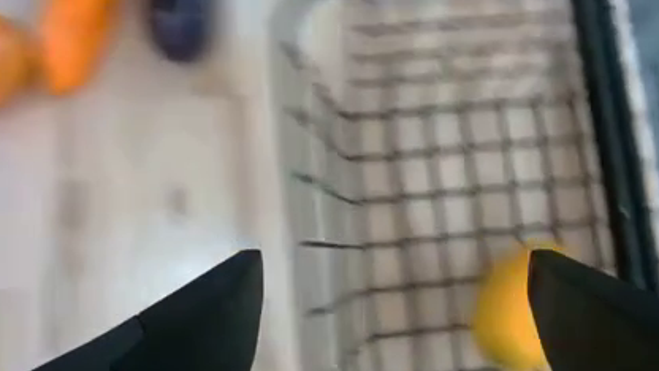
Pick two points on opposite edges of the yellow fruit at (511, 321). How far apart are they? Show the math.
Physical size ≈ 6.6 cm
Opposite edges: (507, 368), (519, 248)
Size in pixels = √((519 - 507)² + (368 - 248)²) = 121 px
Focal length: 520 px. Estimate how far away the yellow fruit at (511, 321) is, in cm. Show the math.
Distance from the camera = focal length · physical size / size in pixels = 520 · 6.6 / 121 = 28.4 cm
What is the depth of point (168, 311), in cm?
7.6
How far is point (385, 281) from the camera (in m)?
0.328
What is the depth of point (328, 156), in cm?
33.8
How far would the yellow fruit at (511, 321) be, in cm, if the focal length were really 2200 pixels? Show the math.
Distance from the camera = focal length · physical size / size in pixels = 2200 · 6.6 / 121 = 120.0 cm
